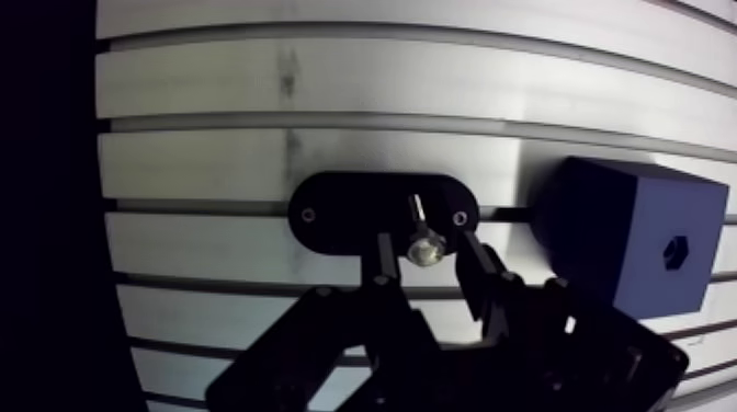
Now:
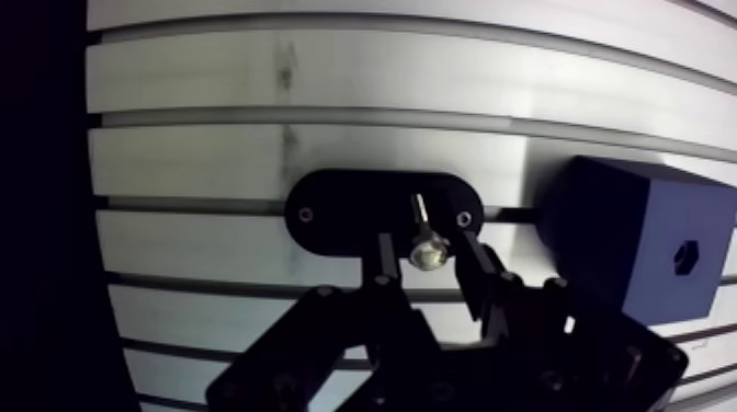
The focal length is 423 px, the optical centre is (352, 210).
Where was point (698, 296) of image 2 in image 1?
[688, 291]
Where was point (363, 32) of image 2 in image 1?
[362, 40]
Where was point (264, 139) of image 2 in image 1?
[268, 143]
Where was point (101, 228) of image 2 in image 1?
[110, 230]
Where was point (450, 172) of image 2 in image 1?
[446, 174]
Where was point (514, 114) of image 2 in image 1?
[508, 117]
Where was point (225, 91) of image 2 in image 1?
[230, 97]
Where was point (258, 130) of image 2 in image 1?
[262, 135]
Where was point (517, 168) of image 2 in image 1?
[511, 169]
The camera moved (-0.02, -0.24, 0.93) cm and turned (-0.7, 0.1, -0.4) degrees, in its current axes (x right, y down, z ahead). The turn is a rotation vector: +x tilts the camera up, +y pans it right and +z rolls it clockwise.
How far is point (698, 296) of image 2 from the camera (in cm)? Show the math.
In image 1: (688, 291)
Lens distortion: too large to triangulate
Depth by eye: about 16.5 cm
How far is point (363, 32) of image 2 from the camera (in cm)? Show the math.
In image 1: (362, 40)
Lens distortion: too large to triangulate
Depth by eye: about 20.0 cm
